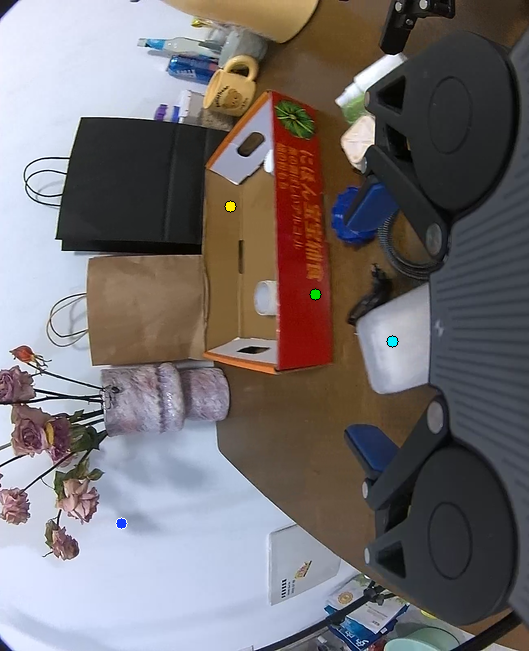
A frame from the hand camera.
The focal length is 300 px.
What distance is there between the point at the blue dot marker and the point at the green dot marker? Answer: Straight line: 70.4 centimetres.
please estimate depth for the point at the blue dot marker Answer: The depth is 56.0 centimetres.
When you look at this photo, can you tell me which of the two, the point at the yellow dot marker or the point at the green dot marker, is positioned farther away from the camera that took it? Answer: The point at the yellow dot marker is deeper.
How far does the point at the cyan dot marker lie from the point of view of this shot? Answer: That's 20.5 centimetres.
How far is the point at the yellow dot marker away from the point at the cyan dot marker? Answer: Roughly 40.4 centimetres in a straight line.
